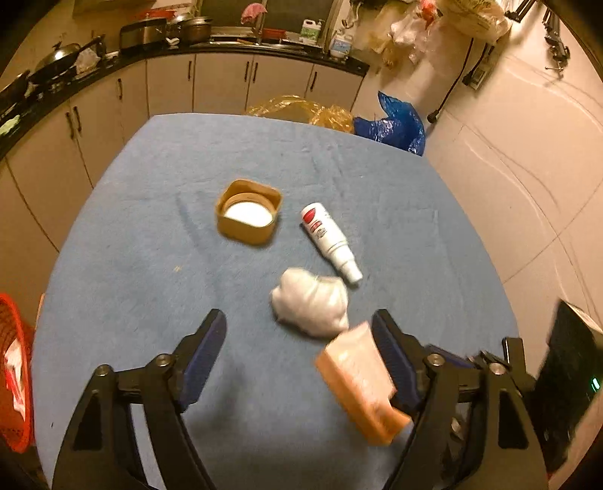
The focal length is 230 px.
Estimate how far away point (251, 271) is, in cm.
22.3
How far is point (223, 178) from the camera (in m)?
0.291
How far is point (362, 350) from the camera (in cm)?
16.5
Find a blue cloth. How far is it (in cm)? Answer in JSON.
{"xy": [143, 266], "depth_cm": 19.3}
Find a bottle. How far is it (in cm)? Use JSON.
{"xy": [323, 230], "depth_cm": 24.2}
